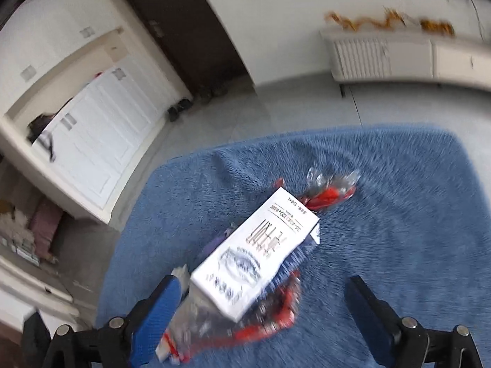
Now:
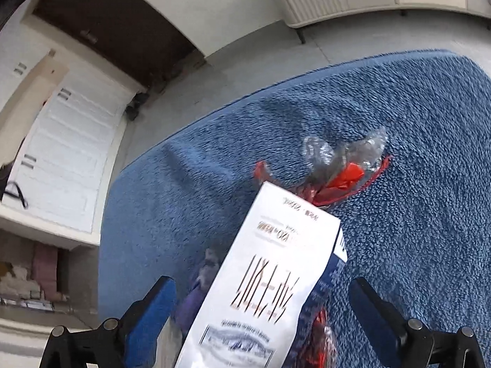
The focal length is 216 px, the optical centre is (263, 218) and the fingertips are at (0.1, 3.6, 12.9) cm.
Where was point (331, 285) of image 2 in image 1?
[305, 254]
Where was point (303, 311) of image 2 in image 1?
[284, 261]
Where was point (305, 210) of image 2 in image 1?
[299, 206]
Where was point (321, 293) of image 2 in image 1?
[298, 256]
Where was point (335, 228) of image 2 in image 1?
[314, 221]
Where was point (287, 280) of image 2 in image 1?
[279, 236]
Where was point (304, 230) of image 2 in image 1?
[296, 216]
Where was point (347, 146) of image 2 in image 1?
[331, 177]
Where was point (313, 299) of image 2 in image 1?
[291, 257]
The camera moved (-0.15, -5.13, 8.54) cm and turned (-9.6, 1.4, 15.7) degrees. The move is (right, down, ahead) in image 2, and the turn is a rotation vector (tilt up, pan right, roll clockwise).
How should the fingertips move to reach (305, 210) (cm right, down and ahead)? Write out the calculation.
Same point in image 1: (299, 206)
Lens distortion: small
Corrected for the turn = (299, 206) rotated by (9.6, -1.4, -15.7) degrees = (285, 161)
Disparity in y = 161 - 210 = -49 px
Pixels from centre = 161 - 218 = -57 px
Depth = (focal length × move down - pixels from centre × move ahead) / disparity = (216 × (-5.13) - (-57) × 8.54) / (-49) = (-1108.08 - (-486.78)) / (-49) = -621.3 / (-49) = 12.7 cm
Right of the camera = (x - centre x) × depth / focal length = (305 - 263) × 12.7 / 216 = 2.5 cm
Down from the camera = (y - centre y) × depth / focal length = (210 - 218) × 12.7 / 216 = -0.5 cm
Offset = (right, down, depth) - fingertips = (2.5, -0.5, 12.7) - (0.1, 3.6, 12.9) = (2.4, -4.1, -0.2) cm
Is that point where the fingertips would close? no
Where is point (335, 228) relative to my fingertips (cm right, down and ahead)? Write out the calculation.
Same point in image 1: (314, 221)
Lens distortion: small
Corrected for the turn = (314, 221) rotated by (9.6, -1.4, -15.7) degrees = (303, 172)
Disparity in y = 172 - 228 = -56 px
Pixels from centre = 172 - 218 = -46 px
Depth = (focal length × move down - pixels from centre × move ahead) / disparity = (216 × (-5.13) - (-46) × 8.54) / (-56) = (-1108.08 - (-392.84)) / (-56) = -715.24 / (-56) = 12.8 cm
Right of the camera = (x - centre x) × depth / focal length = (335 - 263) × 12.8 / 216 = 4.3 cm
Down from the camera = (y - centre y) × depth / focal length = (228 - 218) × 12.8 / 216 = 0.6 cm
Offset = (right, down, depth) - fingertips = (4.3, 0.6, 12.8) - (0.1, 3.6, 12.9) = (4.2, -3.0, -0.1) cm
Is that point where the fingertips would close? no
